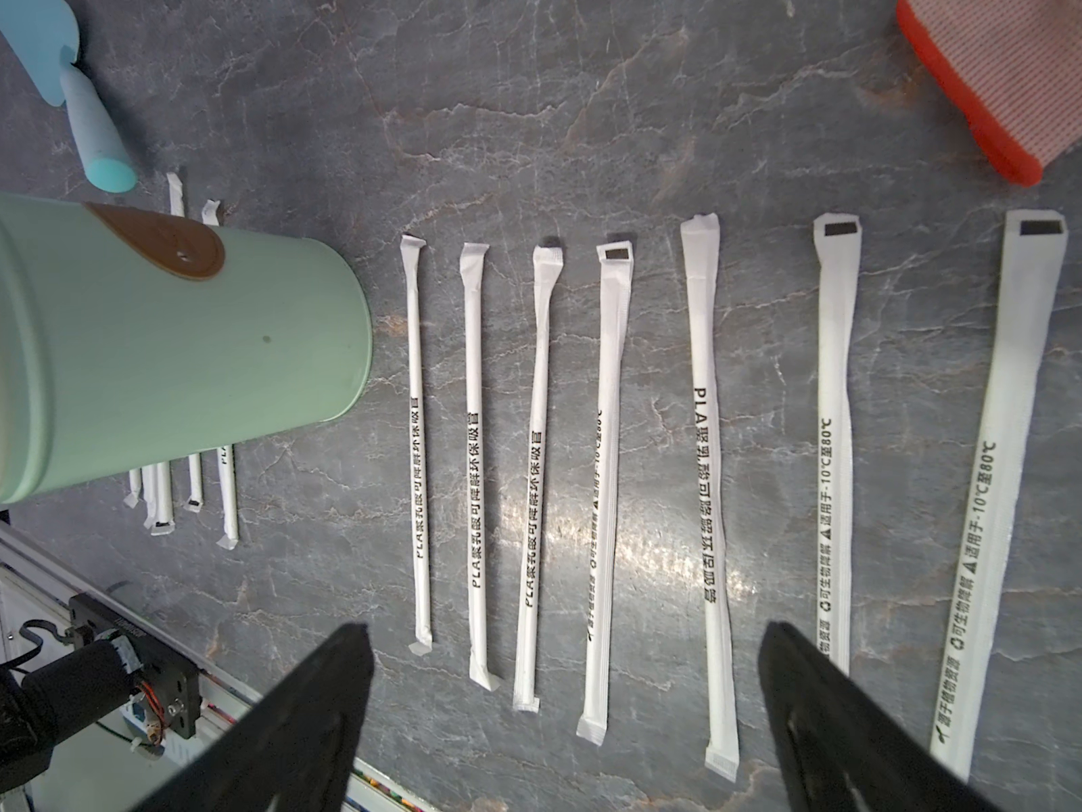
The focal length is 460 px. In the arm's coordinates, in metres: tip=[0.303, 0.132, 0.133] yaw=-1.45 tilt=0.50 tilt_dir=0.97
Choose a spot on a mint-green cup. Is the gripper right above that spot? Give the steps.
Mint-green cup: at (90, 365)
Going straight down, the gripper lands at: (665, 479)
Gap right in the picture: about -0.172 m
Gap up in the picture: about 0.050 m
Picture right, in the arm's axes = (cos(yaw), sin(yaw)) = (cos(-1.45), sin(-1.45)) = (0.121, -0.993)
Picture up, in the arm's axes = (-sin(yaw), cos(yaw)) = (0.993, 0.121)
Move = gap right * picture right + gap up * picture up = -0.172 * (0.121, -0.993) + 0.050 * (0.993, 0.121) = (0.029, 0.177) m
Goal = tip + move = (0.303, 0.132) + (0.029, 0.177) = (0.332, 0.309) m
Distance to move = sqrt(0.029^2 + 0.177^2) = 0.179 m
Lined up (within 0.02 m)? 0.179 >= 0.02, so no
